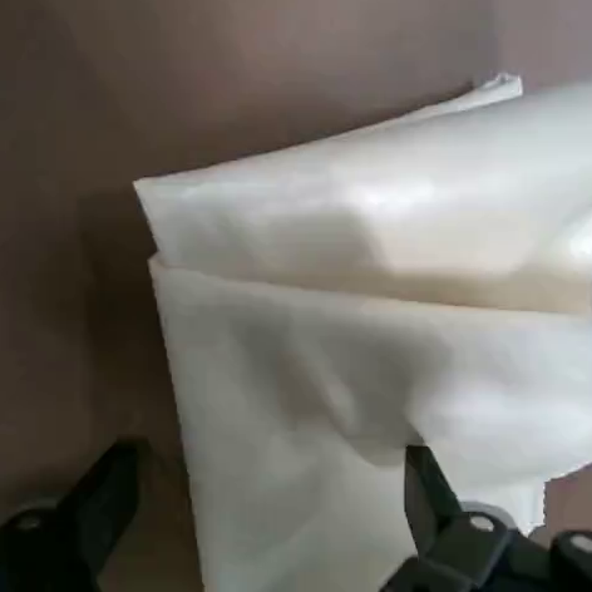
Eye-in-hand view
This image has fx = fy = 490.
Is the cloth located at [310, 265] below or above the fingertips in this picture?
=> above
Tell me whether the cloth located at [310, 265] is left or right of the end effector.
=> right
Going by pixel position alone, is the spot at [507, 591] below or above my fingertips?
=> below
